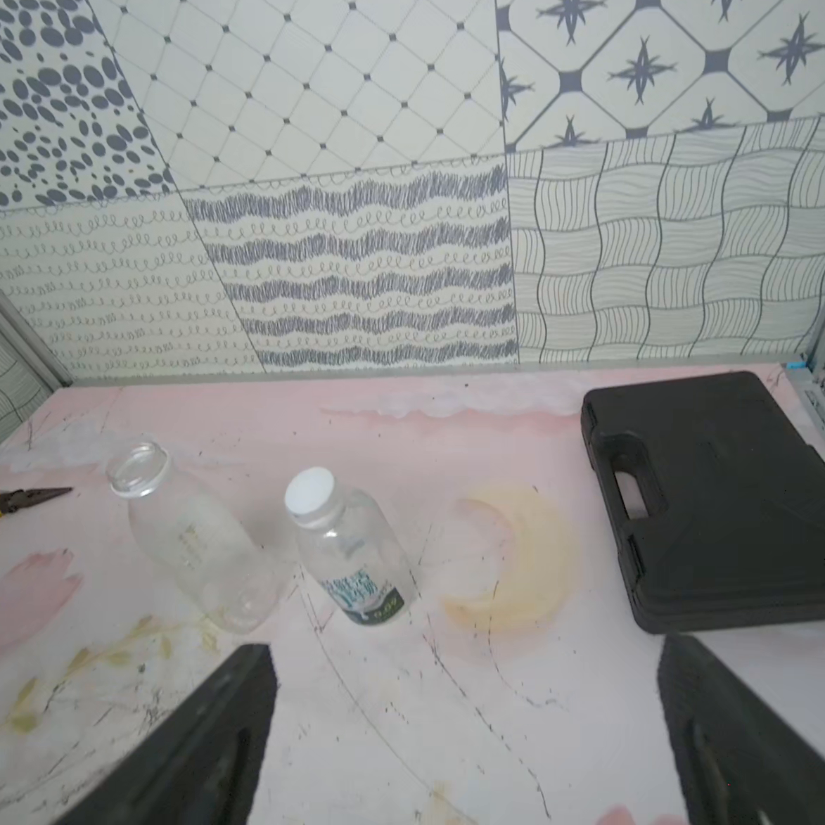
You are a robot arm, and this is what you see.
What's the horizontal offset of the bottle at 188,530 from the tool tip in this view? Measure in inches. Leave out the unit. Positive means right.
-8.4
how far to the white cap at 310,489 from the fingertips
Measure in inches. Leave out the unit.
10.8
What forward distance along the gripper's pointing direction separates the fingertips from the bottle at 188,530? Measure in inches. Leave out the unit.
8.6
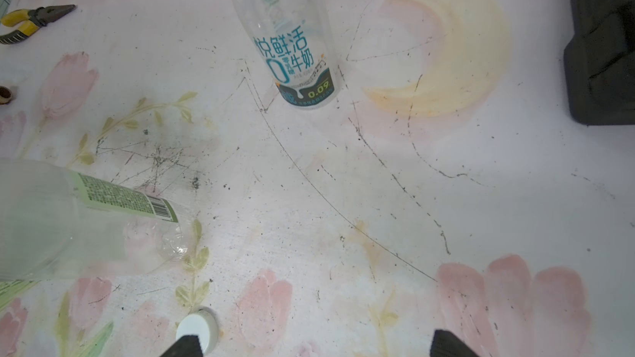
What's the horizontal offset of the white bottle cap at 198,323 from the tool tip in this view? Measure in inches. Leave out the unit. Count right as positive.
-4.5
What forward distance along the gripper's pointing direction separates the fingertips from the white bottle cap at 198,323? Measure in inches. Leave out the unit.
4.3
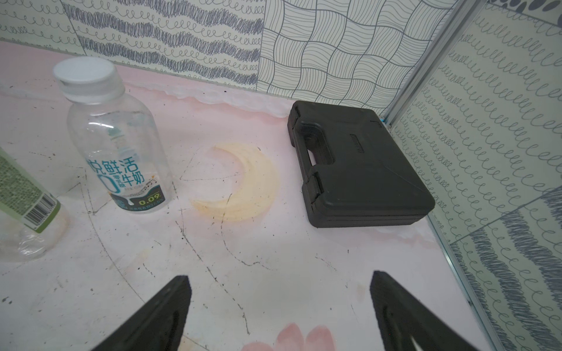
What's the horizontal offset of the bottle at 110,122 from the tool tip in this view? Measure in inches. Leave out the unit. Positive means right.
-5.9
What forward distance along the gripper's pointing direction separates the fingertips from the white cap at 90,83? Measure in inches. Leave out the unit.
3.9
